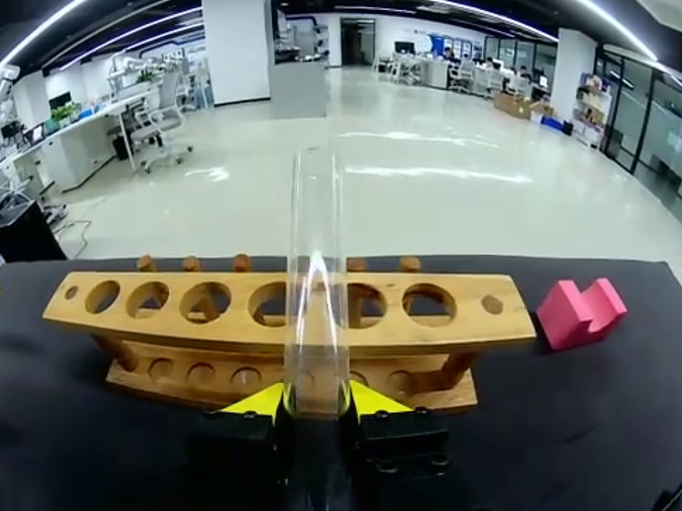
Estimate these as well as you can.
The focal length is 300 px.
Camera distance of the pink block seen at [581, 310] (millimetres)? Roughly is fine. 165 millimeters
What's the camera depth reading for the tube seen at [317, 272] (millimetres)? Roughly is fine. 100 millimeters
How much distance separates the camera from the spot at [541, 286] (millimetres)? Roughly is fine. 236 millimeters
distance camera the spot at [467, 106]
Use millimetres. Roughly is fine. 4483 millimeters
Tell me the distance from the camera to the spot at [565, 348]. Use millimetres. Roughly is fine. 181 millimeters
